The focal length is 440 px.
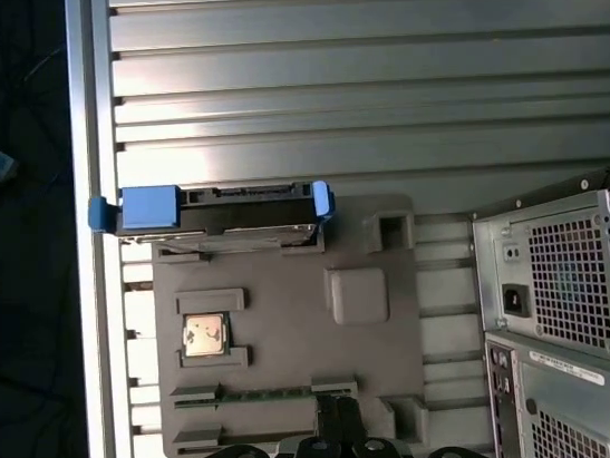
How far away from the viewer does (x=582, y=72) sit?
0.39 m

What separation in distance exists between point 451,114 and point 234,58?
194mm

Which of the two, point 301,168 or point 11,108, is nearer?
point 301,168

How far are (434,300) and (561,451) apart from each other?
0.466 ft

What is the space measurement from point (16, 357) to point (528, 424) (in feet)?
4.08

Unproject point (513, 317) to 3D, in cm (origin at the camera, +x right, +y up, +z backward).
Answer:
(16.3, -6.9, -34.0)

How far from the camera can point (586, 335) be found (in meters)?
0.26

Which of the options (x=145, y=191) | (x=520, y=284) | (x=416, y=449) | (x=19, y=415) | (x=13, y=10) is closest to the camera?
(x=145, y=191)

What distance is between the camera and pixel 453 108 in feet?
1.27

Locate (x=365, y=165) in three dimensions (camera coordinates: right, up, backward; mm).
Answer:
(52, 54, -381)

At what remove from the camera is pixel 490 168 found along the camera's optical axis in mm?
385

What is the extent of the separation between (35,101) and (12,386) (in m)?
0.75

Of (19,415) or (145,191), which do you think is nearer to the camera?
(145,191)

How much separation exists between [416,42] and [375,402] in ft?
1.02

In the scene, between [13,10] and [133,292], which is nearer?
[133,292]

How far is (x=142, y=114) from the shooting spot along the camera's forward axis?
380mm

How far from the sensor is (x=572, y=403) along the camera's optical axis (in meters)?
0.25

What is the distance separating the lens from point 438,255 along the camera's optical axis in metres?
0.38

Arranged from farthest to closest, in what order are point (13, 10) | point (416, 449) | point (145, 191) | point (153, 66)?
point (13, 10) → point (153, 66) → point (416, 449) → point (145, 191)

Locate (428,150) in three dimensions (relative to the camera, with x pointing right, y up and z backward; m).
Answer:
(0.107, 0.067, -0.384)

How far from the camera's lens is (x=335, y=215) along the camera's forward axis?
0.37 m

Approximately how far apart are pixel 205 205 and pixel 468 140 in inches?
10.29

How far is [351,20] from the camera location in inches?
15.42
